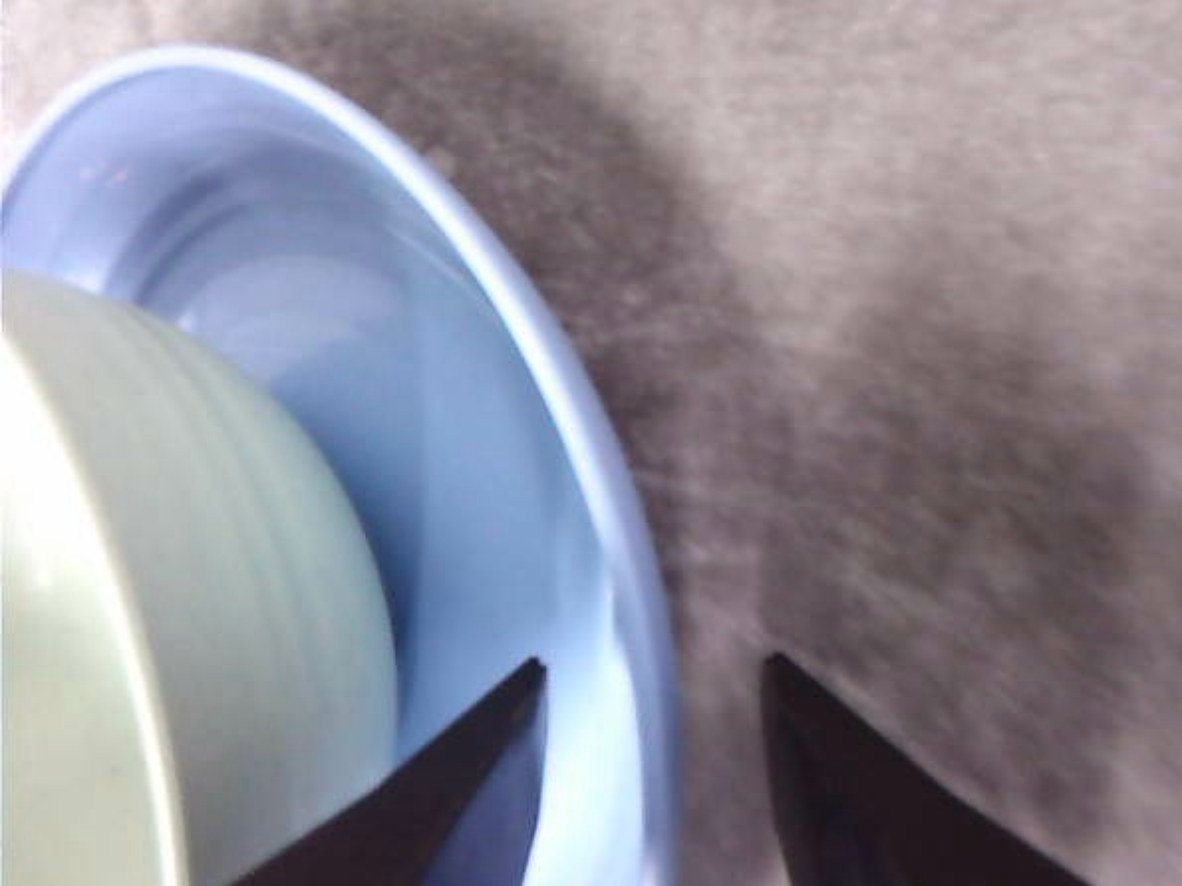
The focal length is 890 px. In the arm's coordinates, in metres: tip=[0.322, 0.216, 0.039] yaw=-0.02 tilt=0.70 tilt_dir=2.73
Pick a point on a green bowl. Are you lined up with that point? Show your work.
Green bowl: at (159, 654)
Going straight down, the gripper lands at: (687, 674)
Gap right in the image ≈ -0.027 m
Gap up in the image ≈ 0.012 m
Image right, in the arm's axes = (cos(yaw), sin(yaw)) = (cos(-0.02), sin(-0.02)) = (1.000, -0.020)
Image up, in the arm's axes = (-sin(yaw), cos(yaw)) = (0.020, 1.000)
Move = gap right × image right + gap up × image up = -0.027 × (1.000, -0.020) + 0.012 × (0.020, 1.000) = (-0.027, 0.013) m
Goal = tip + move = (0.322, 0.216) + (-0.027, 0.013) = (0.295, 0.229) m
Length of the move = √((-0.027)² + 0.013²) = 0.030 m
Lined up (within 0.02 m)? 0.030 ≥ 0.02, so no
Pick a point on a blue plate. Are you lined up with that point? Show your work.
Blue plate: at (521, 455)
Going straight down, the gripper lands at: (687, 674)
Gap right in the image ≈ -0.023 m
Gap up in the image ≈ 0.031 m
Image right, in the arm's axes = (cos(yaw), sin(yaw)) = (cos(-0.02), sin(-0.02)) = (1.000, -0.020)
Image up, in the arm's axes = (-sin(yaw), cos(yaw)) = (0.020, 1.000)
Move = gap right × image right + gap up × image up = -0.023 × (1.000, -0.020) + 0.031 × (0.020, 1.000) = (-0.022, 0.031) m
Goal = tip + move = (0.322, 0.216) + (-0.022, 0.031) = (0.300, 0.247) m
Length of the move = √((-0.022)² + 0.031²) = 0.038 m
Lined up (within 0.02 m)? 0.038 ≥ 0.02, so no
